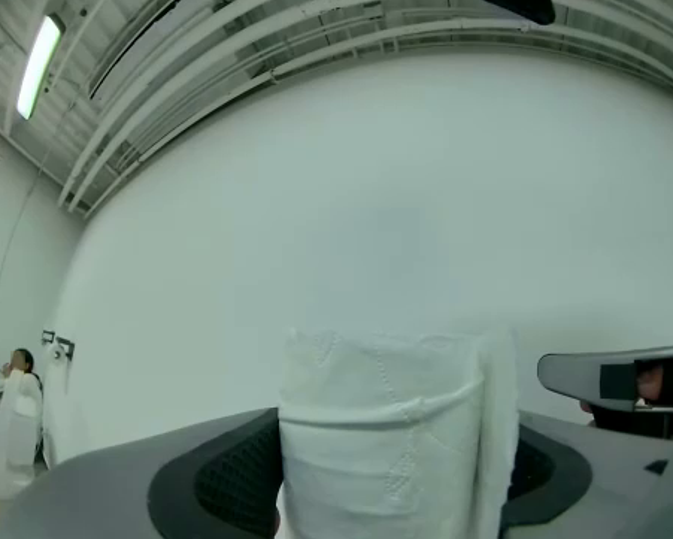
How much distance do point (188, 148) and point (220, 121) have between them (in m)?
0.255

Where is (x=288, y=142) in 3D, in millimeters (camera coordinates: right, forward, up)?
(-178, 773, 450)

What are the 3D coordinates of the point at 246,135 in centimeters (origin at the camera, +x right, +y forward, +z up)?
(-42.2, 97.6, 61.8)

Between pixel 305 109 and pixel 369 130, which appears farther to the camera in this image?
pixel 305 109

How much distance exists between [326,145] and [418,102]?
1.165ft

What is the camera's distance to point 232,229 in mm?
631

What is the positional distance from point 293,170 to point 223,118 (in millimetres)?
1149

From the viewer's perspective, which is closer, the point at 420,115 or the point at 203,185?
the point at 420,115

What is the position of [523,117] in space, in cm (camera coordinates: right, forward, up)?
(53.5, 48.9, 49.5)

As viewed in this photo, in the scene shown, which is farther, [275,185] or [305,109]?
[305,109]

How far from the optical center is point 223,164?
0.897 m

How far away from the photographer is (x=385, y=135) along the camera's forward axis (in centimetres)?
60.3

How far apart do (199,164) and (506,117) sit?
4.192 feet

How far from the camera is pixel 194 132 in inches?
57.51

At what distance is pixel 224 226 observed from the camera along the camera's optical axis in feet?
2.150

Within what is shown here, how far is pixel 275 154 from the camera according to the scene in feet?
2.495

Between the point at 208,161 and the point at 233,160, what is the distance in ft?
0.768

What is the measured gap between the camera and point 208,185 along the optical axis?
0.854m

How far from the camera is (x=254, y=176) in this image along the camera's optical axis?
0.731 meters

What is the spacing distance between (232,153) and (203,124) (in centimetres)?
93.7

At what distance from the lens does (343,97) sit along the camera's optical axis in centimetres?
84.2
